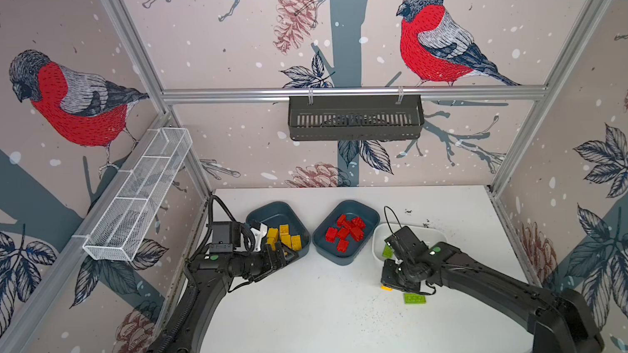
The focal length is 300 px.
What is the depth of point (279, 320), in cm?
89.4
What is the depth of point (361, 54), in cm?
91.3
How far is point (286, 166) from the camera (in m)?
1.22
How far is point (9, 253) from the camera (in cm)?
53.4
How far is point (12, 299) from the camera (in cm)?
53.7
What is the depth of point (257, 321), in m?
0.89
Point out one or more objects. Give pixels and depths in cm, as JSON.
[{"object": "red lego brick", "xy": [357, 231], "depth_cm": 107.8}, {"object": "red lego brick", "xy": [356, 221], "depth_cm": 111.2}, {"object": "white mesh wire shelf", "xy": [138, 192], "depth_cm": 81.0}, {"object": "black hanging wire basket", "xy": [310, 118], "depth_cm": 97.4}]
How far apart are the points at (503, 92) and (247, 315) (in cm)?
104.9
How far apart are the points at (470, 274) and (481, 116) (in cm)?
73.0
